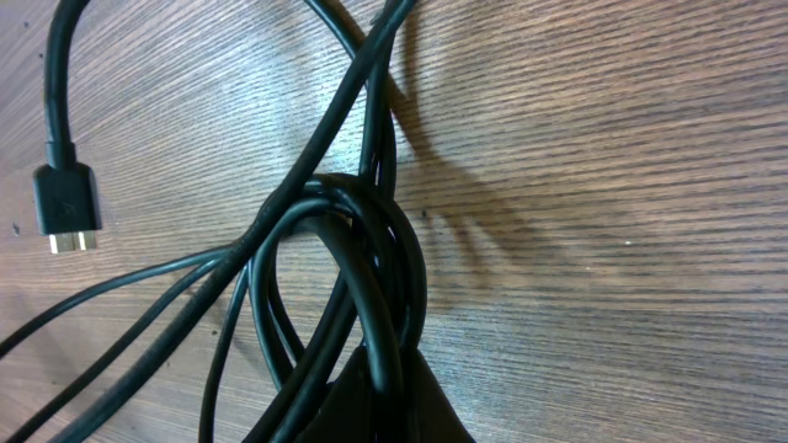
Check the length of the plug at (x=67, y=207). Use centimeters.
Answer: approximately 3.2 cm
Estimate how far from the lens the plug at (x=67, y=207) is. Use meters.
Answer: approximately 0.146 m
